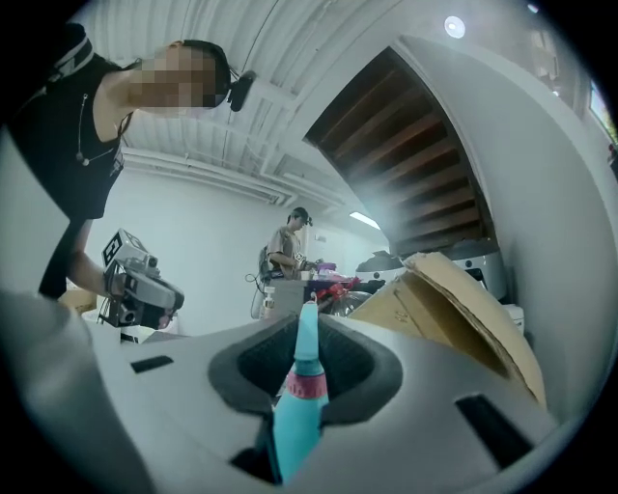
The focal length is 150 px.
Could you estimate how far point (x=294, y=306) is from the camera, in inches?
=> 27 in
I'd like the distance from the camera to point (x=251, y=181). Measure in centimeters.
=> 200 cm
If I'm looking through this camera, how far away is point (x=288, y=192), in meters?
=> 2.26 m
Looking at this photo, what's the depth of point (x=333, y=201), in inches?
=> 99 in
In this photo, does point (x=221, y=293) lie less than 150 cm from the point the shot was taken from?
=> no
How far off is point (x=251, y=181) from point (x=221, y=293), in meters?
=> 1.73 m
